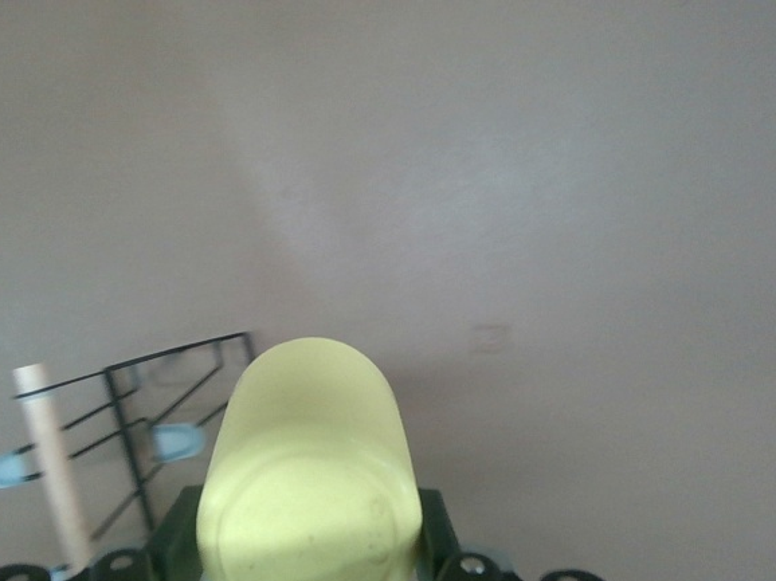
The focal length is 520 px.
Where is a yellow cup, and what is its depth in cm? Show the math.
Pixel: (309, 515)
Edge pixels: (209, 472), (419, 507)
Apparent size = √((419 − 209)² + (507 − 472)²) = 213 px
Real size ≈ 5.4 cm
Distance from the camera = focal length × real size ÷ apparent size = 520 × 5.4 ÷ 213 = 13.2 cm
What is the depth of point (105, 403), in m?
0.456
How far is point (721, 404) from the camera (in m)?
0.391
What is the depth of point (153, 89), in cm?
43.0
